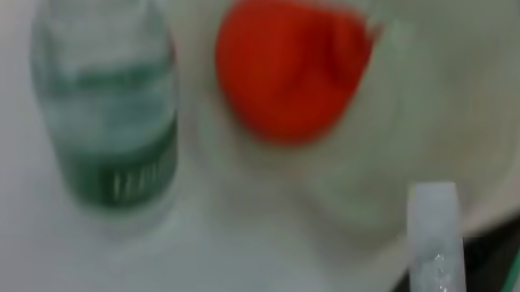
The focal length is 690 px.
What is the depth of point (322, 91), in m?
0.387
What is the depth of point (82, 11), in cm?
24.3
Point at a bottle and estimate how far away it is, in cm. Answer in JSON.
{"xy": [104, 74], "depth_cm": 26.6}
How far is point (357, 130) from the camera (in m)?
0.421
